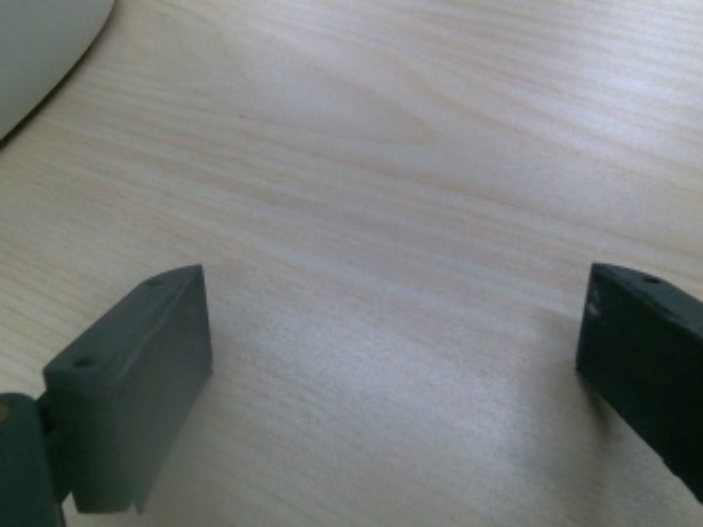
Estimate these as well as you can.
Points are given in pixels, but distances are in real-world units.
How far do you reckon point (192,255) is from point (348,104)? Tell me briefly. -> roughly 7.1 cm
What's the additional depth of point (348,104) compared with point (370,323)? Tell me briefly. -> Approximately 3.3 cm.
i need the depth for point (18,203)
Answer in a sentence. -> Point (18,203) sits about 15.0 cm away.
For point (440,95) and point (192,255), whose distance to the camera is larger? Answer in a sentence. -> Point (440,95) is further.
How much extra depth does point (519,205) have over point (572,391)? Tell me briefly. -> 2.3 cm, approximately.
